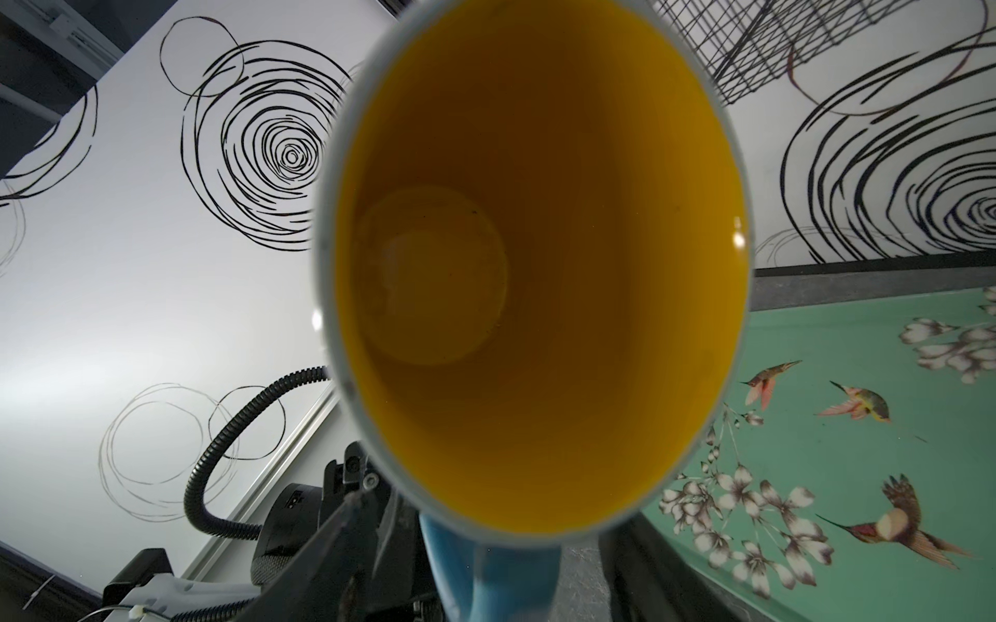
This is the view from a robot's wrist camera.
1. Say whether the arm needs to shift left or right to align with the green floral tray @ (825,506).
Right
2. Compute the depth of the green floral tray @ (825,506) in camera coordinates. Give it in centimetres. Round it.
30 centimetres
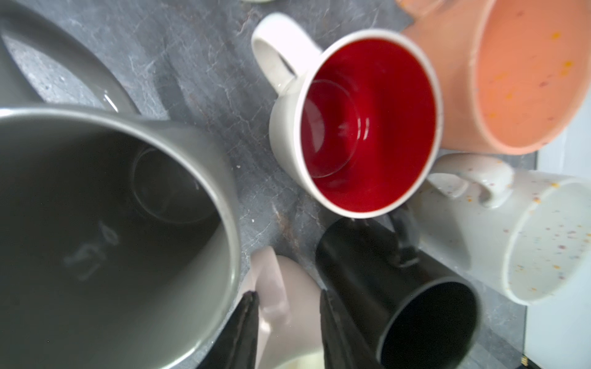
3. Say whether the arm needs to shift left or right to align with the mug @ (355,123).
Right
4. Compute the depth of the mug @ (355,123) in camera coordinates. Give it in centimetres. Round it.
17 centimetres
